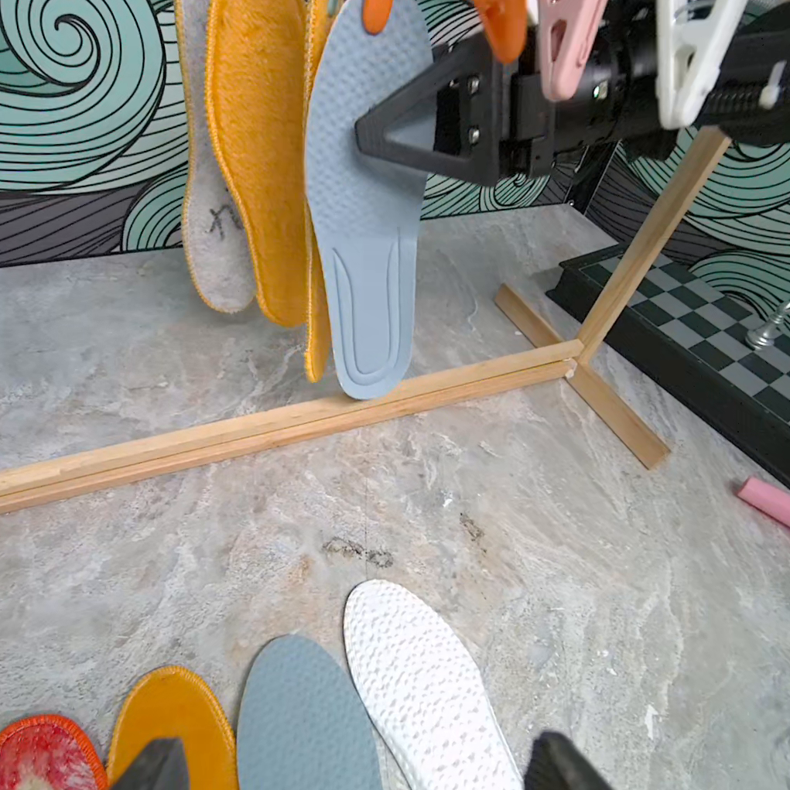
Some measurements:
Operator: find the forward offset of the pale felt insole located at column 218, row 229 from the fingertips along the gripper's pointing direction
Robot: 0.356 meters in the pointing direction.
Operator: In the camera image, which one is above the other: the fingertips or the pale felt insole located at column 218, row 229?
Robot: In the camera image, the pale felt insole located at column 218, row 229 is above the fingertips.
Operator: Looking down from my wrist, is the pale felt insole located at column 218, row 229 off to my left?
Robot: Yep.
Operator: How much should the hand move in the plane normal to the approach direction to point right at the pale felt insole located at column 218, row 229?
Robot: Shift 0.101 meters to the left and 0.058 meters up.
